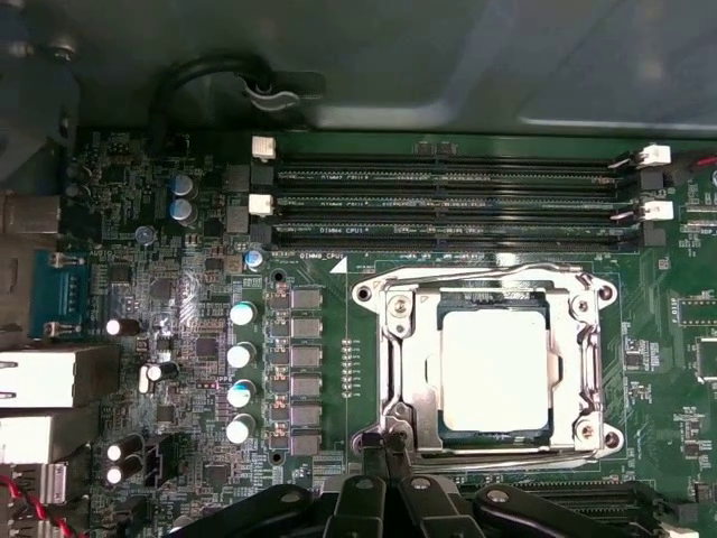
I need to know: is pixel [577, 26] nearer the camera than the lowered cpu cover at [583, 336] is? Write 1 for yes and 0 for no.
1
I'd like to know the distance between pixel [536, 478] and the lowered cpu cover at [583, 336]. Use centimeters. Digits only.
5.5
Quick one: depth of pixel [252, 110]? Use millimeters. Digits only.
159
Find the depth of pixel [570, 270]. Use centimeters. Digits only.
16.9
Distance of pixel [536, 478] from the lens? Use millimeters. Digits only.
164
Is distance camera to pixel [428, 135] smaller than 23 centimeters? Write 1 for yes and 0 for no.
1
